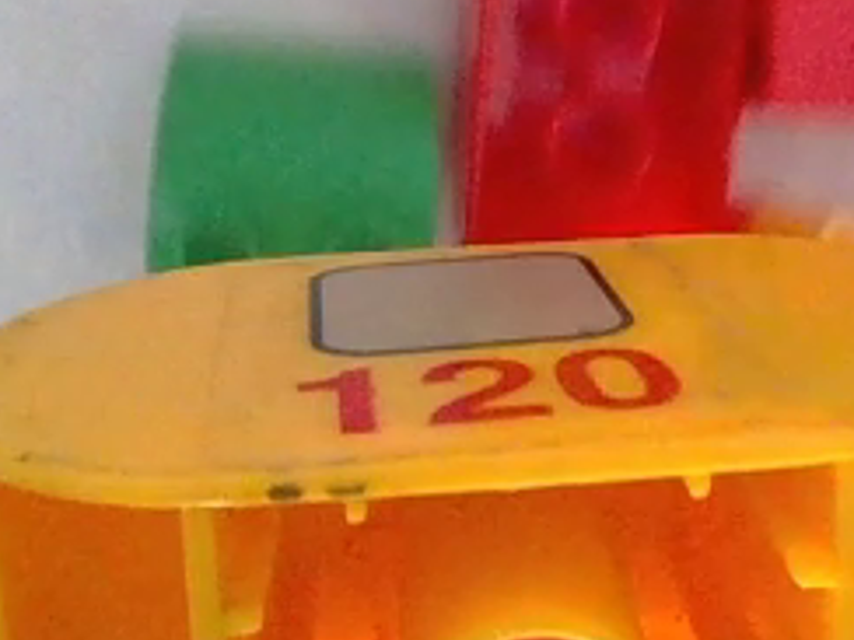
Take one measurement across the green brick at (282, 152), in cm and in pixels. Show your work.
True size ≈ 3.2 cm
Opposite edges: (155, 152), (442, 152)
Apparent size = 442 - 155 = 287 px
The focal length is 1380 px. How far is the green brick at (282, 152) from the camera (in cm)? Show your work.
Distance from the camera = focal length · true size / apparent size = 1380 · 3.2 / 287 = 15.4 cm
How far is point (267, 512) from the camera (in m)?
0.073
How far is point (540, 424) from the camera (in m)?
0.067
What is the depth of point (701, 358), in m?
0.077
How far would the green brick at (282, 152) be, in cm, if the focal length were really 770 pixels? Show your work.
Distance from the camera = focal length · true size / apparent size = 770 · 3.2 / 287 = 8.6 cm
